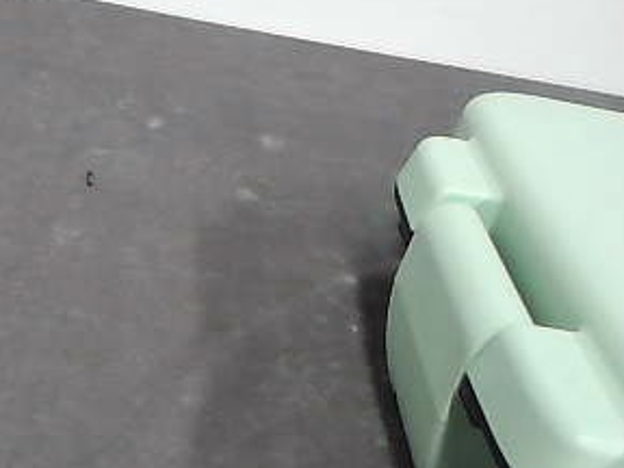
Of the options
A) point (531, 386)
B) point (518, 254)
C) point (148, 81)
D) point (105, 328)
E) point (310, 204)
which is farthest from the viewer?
point (148, 81)

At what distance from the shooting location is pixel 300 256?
1.408 feet

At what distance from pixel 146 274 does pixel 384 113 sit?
26.2 centimetres

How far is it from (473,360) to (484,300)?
23mm

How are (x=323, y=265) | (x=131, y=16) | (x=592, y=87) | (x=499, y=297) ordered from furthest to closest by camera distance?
(x=592, y=87), (x=131, y=16), (x=323, y=265), (x=499, y=297)

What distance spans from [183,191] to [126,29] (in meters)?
0.225

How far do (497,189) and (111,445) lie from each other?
0.152 meters

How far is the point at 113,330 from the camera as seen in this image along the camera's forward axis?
0.347 metres

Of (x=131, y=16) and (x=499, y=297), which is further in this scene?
(x=131, y=16)

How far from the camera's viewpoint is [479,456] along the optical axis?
0.916 ft

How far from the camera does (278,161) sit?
20.29 inches

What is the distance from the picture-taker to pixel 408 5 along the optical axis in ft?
2.357

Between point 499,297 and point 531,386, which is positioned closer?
point 531,386

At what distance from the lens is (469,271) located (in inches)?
11.77

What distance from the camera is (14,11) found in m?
0.627

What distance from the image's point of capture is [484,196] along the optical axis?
33.6cm

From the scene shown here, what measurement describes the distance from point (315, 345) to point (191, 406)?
0.215ft

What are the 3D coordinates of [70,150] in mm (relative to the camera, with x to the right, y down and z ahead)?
(-116, -41, 468)

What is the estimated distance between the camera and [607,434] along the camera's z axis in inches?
8.98

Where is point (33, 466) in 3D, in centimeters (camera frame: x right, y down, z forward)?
(-8.1, 6.8, 27.7)

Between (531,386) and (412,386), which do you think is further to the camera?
(412,386)

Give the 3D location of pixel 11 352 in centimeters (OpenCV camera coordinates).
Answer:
(-10.2, 4.0, 32.3)

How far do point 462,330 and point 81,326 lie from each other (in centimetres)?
14.1
